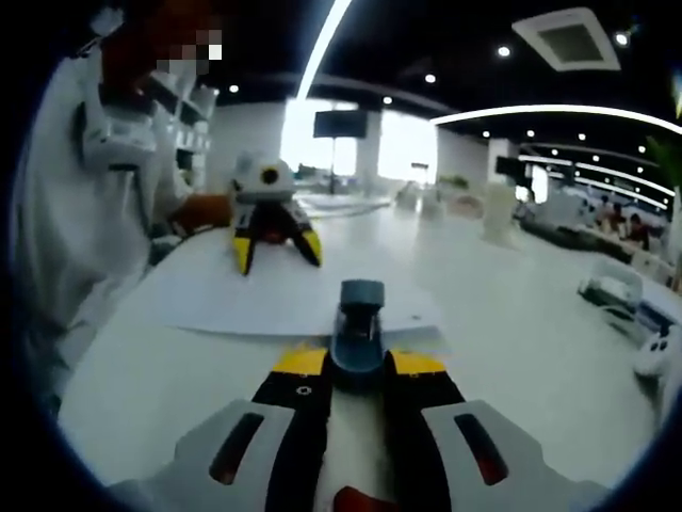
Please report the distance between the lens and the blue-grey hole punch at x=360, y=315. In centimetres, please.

12 cm.

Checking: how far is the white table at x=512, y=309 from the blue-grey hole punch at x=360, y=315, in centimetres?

17 cm.

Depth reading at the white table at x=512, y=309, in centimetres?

18 cm.

